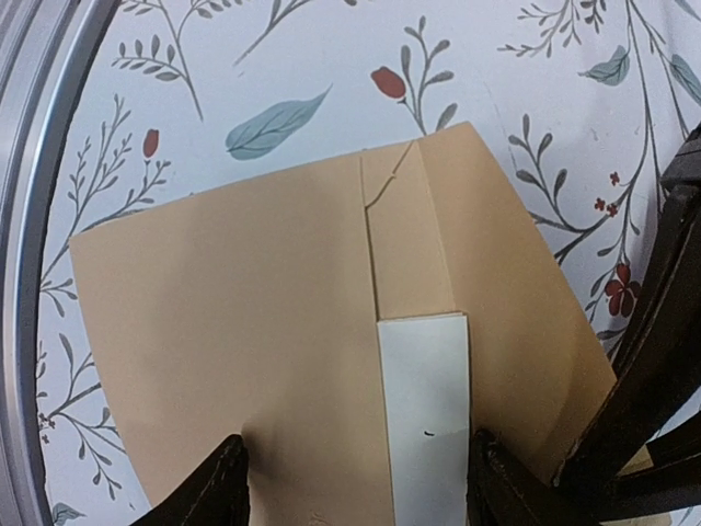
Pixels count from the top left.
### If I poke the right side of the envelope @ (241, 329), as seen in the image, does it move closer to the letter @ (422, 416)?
No.

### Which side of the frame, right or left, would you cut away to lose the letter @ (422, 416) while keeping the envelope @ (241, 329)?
Right.

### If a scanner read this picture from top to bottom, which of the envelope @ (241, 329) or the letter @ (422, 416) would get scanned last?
The letter.

